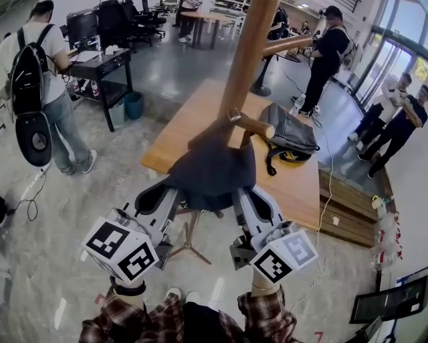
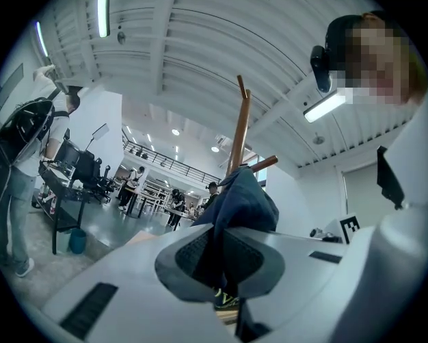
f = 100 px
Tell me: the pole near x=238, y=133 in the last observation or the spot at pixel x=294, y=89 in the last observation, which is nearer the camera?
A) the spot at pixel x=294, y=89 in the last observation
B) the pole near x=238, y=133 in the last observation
B)
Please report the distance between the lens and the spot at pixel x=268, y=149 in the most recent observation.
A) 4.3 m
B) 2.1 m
B)
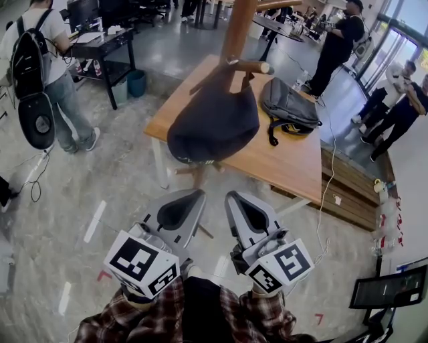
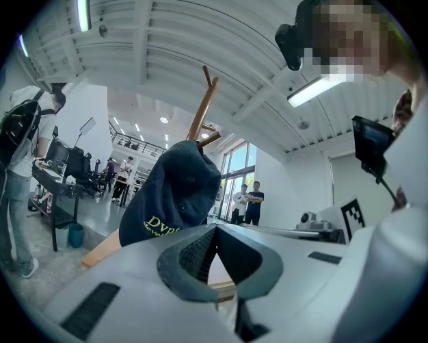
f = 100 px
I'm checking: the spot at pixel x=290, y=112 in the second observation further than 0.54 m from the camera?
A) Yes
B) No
A)
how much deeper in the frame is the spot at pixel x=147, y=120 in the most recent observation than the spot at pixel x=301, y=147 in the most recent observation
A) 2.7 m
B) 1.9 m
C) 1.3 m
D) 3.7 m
D)
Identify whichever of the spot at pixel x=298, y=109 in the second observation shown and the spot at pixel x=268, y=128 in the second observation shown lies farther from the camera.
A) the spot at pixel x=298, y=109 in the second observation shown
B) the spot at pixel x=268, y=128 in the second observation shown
B)
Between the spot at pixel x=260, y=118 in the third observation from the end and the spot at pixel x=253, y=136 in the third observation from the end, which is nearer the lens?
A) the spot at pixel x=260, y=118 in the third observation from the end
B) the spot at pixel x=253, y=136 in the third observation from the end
A)
